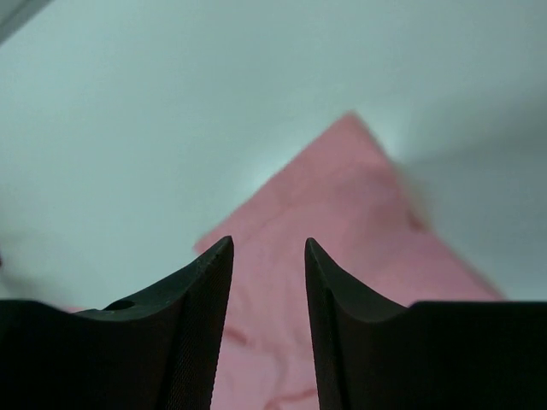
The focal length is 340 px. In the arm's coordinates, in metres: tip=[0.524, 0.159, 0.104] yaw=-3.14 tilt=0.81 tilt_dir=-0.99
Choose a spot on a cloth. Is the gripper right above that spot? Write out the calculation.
Cloth: at (338, 196)
Spot straight below the gripper: (337, 208)
Gap right in the image ≈ 0.001 m
Gap up in the image ≈ 0.008 m
Image right, in the arm's axes = (cos(yaw), sin(yaw)) = (cos(-3.14), sin(-3.14)) = (-1.000, -0.002)
Image up, in the arm's axes = (-sin(yaw), cos(yaw)) = (0.002, -1.000)
Move = gap right · image right + gap up · image up = 0.001 · (-1.000, -0.002) + 0.008 · (0.002, -1.000) = (-0.001, -0.008) m
Goal = tip + move = (0.524, 0.159) + (-0.001, -0.008) = (0.523, 0.151) m
Length of the move = √((-0.001)² + (-0.008)²) = 0.008 m
Lined up (within 0.02 m)? 0.008 < 0.02, so yes
